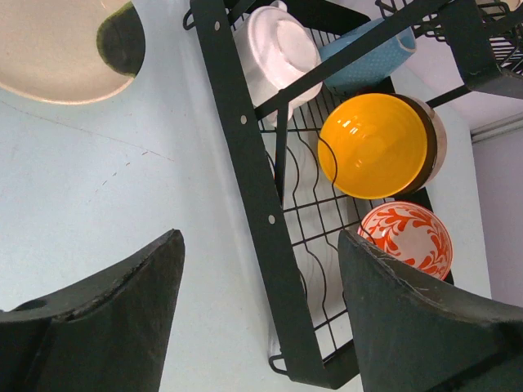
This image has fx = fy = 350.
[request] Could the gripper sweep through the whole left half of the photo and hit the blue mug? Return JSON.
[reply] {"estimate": "no"}
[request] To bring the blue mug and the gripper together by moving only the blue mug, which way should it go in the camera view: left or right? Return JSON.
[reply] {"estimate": "left"}
